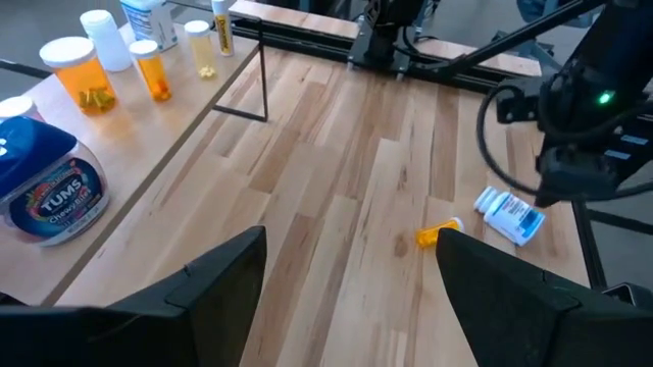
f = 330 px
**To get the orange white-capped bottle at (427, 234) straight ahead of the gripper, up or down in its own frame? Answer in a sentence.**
It's down.

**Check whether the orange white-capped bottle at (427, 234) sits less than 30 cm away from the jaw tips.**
No

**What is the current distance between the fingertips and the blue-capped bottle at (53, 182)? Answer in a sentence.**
I'd put it at 23.5 cm.

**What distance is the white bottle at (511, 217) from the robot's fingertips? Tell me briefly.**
Something like 41.1 cm.

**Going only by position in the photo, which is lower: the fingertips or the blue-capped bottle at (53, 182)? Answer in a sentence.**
The fingertips are lower in the photo.

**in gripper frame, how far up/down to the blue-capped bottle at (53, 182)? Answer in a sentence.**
Shift 2.0 cm down.

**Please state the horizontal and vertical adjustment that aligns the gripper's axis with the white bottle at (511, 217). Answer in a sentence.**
The gripper should go 23.6 cm right and 13.6 cm down.

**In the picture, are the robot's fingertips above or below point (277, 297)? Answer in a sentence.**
The robot's fingertips appear above point (277, 297) in the picture.

